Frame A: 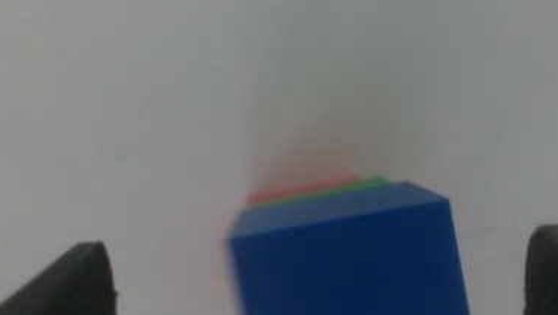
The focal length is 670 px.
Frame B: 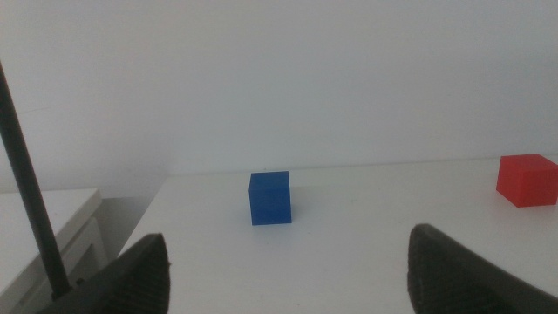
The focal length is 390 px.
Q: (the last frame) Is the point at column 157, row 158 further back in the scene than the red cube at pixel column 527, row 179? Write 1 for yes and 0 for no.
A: 1
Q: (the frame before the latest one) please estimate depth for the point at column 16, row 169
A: Its depth is about 11.0 in.
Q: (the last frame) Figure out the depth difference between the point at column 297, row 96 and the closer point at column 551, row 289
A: by 9.9 in
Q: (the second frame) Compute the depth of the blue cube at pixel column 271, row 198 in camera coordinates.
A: Estimated at 19.4 in.
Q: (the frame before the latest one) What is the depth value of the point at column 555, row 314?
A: Roughly 4.2 in.
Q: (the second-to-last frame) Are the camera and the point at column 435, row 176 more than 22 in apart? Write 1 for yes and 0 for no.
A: 0
